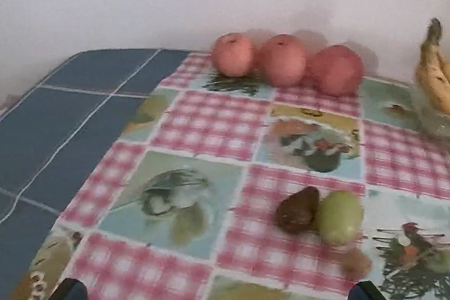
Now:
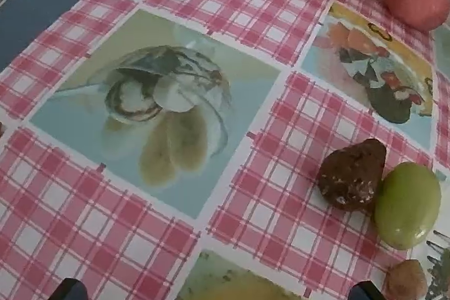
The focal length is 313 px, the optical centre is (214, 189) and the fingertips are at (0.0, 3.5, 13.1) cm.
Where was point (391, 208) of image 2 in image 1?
[323, 223]
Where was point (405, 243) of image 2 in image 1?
[339, 242]
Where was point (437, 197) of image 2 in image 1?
[355, 208]
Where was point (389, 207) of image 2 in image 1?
[321, 225]
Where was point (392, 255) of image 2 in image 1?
[337, 252]
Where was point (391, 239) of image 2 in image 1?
[331, 243]
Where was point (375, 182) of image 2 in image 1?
[307, 212]
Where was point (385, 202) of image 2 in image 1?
[320, 222]
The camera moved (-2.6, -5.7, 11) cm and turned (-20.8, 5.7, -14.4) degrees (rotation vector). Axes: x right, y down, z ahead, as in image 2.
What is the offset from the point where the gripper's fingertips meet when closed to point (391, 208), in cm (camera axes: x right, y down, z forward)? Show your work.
Same point in image 1: (323, 223)
Lens distortion: too large to triangulate
Depth ≈ 14.8 cm
Right of the camera ≈ 9.4 cm
Down from the camera ≈ 1.0 cm
Offset = (right, down, depth) − fingertips = (9.4, 1.0, 14.8) − (0.0, 3.5, 13.1) = (9.4, -2.5, 1.7) cm
Would closing now pinch that exact spot? no
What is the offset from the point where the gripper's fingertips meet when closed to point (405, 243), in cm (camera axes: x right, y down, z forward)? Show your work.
Same point in image 1: (339, 242)
Lens distortion: too large to triangulate
Depth ≈ 14.5 cm
Right of the camera ≈ 10.3 cm
Down from the camera ≈ 3.0 cm
Offset = (right, down, depth) − fingertips = (10.3, 3.0, 14.5) − (0.0, 3.5, 13.1) = (10.3, -0.5, 1.4) cm
Would closing now pinch that exact spot? no
